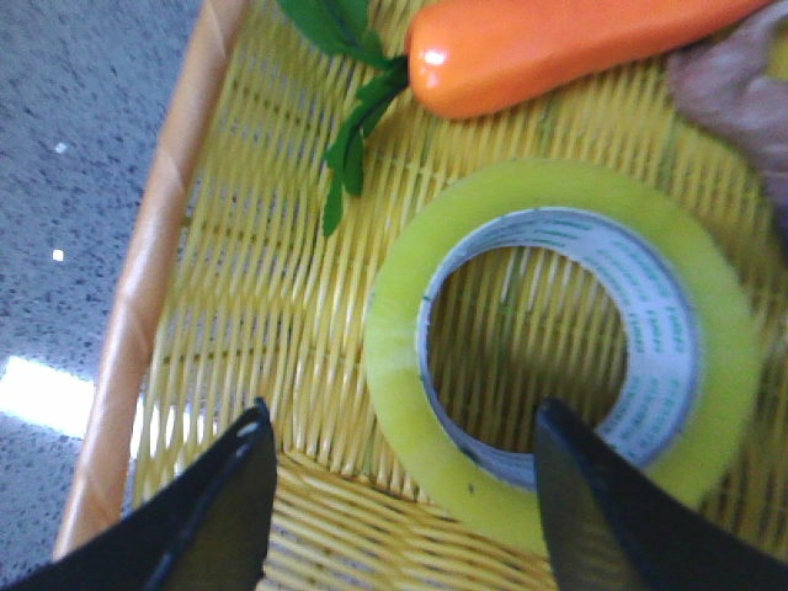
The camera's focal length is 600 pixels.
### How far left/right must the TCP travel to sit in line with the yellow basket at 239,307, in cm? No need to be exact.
I'd say 5 centimeters left.

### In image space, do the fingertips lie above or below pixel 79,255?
The fingertips appear below pixel 79,255 in the photo.

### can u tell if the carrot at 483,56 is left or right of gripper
For the carrot at 483,56, it's right.

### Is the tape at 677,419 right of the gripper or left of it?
From what I can see, right.

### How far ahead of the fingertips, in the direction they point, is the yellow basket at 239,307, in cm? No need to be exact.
It's 9 centimeters.

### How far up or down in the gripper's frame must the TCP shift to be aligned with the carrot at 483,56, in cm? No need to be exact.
Move 7 centimeters up.

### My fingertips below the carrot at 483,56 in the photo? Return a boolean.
True.

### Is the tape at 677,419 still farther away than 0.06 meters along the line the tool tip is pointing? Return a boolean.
false

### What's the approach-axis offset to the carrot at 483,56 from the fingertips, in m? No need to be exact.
About 0.12 meters.

